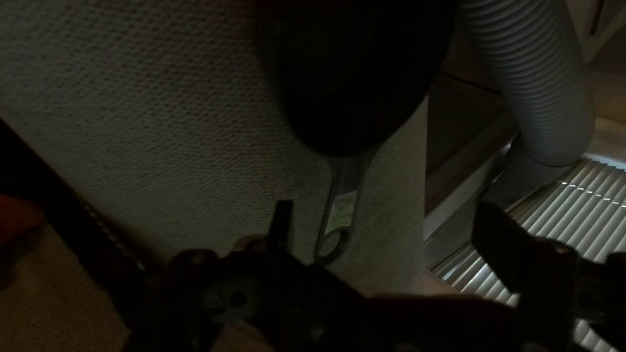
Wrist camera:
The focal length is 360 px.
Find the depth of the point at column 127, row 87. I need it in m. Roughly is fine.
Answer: Approx. 0.15 m.
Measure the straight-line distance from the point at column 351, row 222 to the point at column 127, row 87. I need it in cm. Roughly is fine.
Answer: Approx. 16 cm.
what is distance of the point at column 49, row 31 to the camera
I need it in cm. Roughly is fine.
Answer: Approx. 13 cm.
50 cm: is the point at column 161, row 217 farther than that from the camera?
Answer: No.
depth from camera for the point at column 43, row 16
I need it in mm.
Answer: Approx. 130 mm.
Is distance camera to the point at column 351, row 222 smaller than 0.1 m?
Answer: No.
